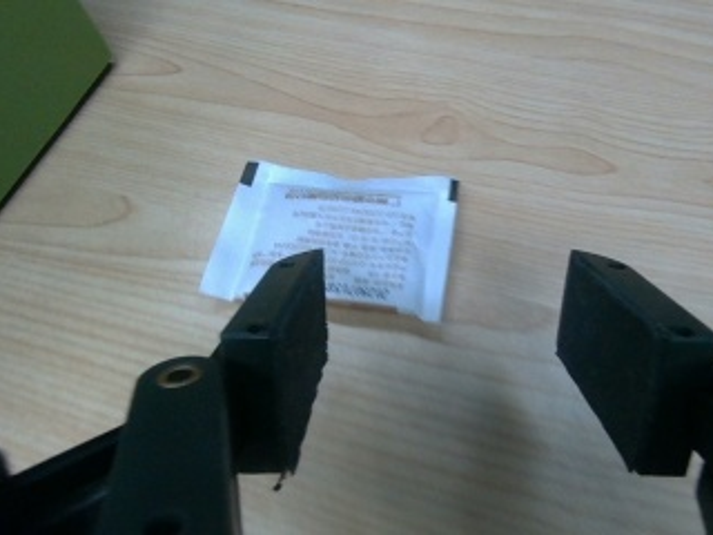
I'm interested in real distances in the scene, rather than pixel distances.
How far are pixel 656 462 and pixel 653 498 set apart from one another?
5.1 centimetres

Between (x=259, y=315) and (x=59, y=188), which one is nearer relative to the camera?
(x=259, y=315)

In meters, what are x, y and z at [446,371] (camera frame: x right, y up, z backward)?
(0.024, -0.027, -0.127)

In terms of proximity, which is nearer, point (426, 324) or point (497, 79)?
point (426, 324)

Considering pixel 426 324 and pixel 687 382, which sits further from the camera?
pixel 426 324

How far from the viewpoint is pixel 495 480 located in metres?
0.113

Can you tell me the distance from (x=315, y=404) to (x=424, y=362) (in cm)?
3.1

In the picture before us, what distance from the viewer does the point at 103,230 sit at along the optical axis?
0.159m

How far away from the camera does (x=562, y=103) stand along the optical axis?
16.8cm

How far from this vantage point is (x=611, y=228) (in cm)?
14.3

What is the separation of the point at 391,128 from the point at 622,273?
0.346 feet

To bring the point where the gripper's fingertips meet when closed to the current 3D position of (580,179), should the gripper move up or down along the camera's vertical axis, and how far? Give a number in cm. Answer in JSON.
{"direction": "up", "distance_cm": 3.5}

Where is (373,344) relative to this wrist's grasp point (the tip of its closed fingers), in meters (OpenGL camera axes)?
(-0.013, -0.015, -0.021)

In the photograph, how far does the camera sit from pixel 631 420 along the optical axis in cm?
7.2

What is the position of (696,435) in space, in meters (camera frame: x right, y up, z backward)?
(0.050, -0.025, -0.067)

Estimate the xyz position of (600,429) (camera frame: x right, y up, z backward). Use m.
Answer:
(0.061, -0.040, -0.116)

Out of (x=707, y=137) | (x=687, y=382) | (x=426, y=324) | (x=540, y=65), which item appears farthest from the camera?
(x=540, y=65)

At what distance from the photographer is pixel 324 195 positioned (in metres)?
0.150

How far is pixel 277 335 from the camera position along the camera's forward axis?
70mm

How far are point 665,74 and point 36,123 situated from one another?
0.224 meters

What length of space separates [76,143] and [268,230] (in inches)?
3.36

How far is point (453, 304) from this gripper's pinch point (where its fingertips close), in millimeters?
27

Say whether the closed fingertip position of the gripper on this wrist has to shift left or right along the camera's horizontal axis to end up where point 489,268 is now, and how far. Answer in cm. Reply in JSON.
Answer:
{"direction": "right", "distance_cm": 2.1}

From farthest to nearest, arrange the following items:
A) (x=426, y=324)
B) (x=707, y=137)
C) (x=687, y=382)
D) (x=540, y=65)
(x=540, y=65)
(x=707, y=137)
(x=426, y=324)
(x=687, y=382)

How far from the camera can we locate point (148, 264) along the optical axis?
15.2cm

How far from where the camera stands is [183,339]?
13.9 cm

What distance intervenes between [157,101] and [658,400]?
0.186 meters
